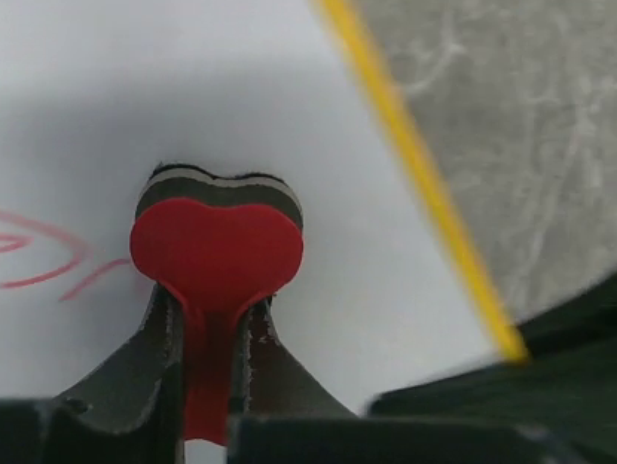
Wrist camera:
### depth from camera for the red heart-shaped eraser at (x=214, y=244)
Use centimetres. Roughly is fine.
12

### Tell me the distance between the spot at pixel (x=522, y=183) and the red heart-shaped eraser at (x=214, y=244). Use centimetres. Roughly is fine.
39

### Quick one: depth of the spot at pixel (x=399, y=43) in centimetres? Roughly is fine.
37

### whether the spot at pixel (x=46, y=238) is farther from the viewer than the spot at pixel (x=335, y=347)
no

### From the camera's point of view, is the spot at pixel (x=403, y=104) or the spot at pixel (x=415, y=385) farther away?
spot at pixel (x=403, y=104)

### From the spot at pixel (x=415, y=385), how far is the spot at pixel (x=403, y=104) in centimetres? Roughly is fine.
24

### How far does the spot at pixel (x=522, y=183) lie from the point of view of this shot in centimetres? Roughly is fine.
46

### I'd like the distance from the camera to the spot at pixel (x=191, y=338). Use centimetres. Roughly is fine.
12

